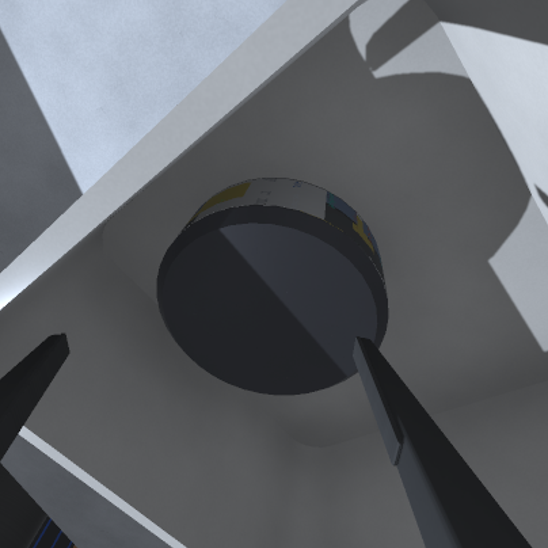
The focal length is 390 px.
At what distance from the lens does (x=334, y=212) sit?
5.09 inches

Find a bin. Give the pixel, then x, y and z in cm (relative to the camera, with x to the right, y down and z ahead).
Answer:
(467, 235), at (7.2, -1.5, 14.8)

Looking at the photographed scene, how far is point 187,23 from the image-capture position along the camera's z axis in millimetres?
124

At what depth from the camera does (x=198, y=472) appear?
16.7cm

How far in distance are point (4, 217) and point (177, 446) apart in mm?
133

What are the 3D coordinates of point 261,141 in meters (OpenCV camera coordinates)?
(-0.005, -0.048, 0.139)

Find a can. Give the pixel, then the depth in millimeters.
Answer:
(274, 286), 131 millimeters

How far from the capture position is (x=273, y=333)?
14.2 centimetres

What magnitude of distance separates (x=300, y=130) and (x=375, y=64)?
0.031 metres

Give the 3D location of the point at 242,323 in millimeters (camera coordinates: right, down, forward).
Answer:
(-12, 18, 142)

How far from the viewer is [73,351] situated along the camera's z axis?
0.144 metres

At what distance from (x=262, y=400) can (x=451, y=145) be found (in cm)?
15.6

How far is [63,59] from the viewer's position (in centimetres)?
13.6

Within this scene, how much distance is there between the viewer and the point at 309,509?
0.204m

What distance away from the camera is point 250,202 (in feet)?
0.402
